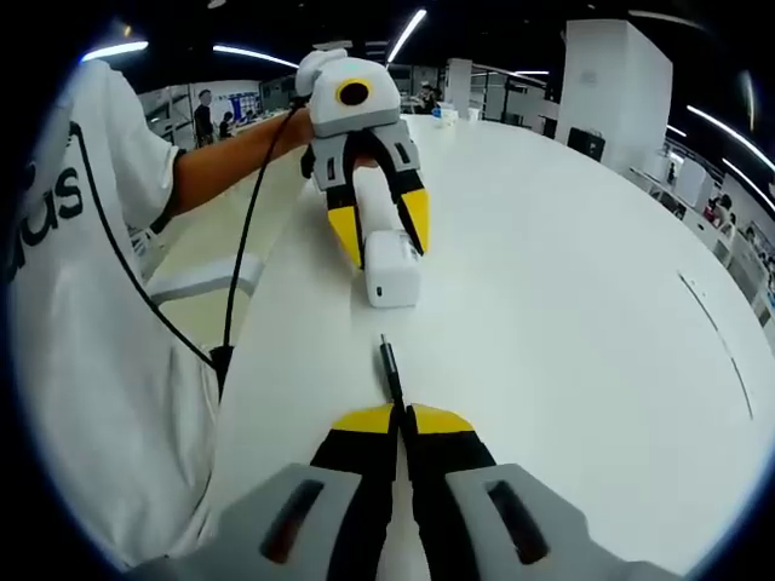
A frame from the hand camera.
Tell me how long the white charger adapter at pixel 391,257 is, end to end. Tell me briefly.

Estimated 56 mm.

Find the true width of the white charger adapter at pixel 391,257. Tell me briefly.

Looks like 35 mm.

At what distance from the camera does the white charger adapter at pixel 391,257 appear? Tell me briefly.

167 mm from the camera.

